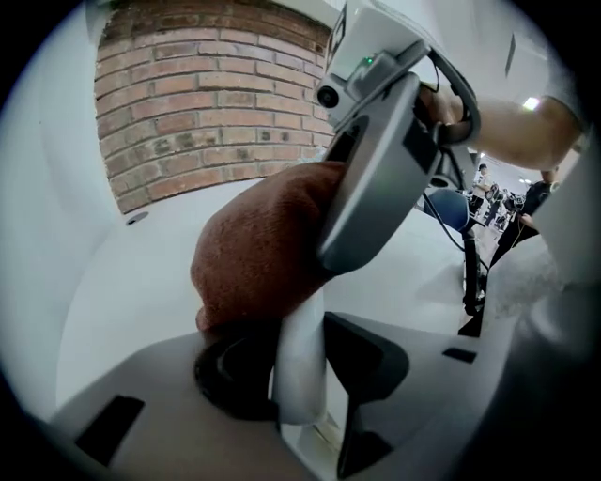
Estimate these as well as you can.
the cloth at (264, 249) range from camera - 0.077 metres
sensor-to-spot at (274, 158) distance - 0.498 metres
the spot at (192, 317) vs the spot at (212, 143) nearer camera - The spot at (192, 317)
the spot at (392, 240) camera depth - 0.234 metres
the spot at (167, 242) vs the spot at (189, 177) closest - The spot at (167, 242)
